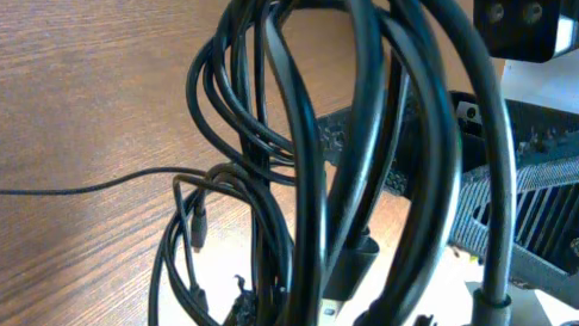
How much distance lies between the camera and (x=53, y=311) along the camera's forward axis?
25.6 cm

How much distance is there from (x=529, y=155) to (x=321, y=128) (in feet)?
0.299

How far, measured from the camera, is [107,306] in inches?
11.11

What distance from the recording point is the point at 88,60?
0.340m

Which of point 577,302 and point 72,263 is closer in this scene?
point 577,302

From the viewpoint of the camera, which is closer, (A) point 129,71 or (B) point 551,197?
(B) point 551,197

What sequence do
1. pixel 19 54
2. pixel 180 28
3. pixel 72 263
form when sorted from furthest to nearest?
pixel 180 28, pixel 19 54, pixel 72 263

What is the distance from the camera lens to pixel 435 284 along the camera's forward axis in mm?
645

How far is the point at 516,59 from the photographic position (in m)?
0.180

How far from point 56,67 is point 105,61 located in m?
0.045

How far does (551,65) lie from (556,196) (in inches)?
3.12

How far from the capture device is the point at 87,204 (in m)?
0.297

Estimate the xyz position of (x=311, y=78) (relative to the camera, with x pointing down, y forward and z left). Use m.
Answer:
(-0.127, 0.588, -0.032)

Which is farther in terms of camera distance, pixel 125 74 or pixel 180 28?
pixel 180 28

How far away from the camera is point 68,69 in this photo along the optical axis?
324 mm

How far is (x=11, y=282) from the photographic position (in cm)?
24.5

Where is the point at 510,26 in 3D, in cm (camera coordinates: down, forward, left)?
(-6.1, 17.8, -9.9)

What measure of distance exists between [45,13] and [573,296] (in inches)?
15.89

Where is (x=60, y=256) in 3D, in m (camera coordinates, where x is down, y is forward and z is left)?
(0.067, 0.271, 0.167)

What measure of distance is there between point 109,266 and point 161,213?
0.212 feet

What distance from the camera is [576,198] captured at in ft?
0.441

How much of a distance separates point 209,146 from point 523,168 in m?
0.322

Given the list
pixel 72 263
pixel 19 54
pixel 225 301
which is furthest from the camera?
pixel 225 301
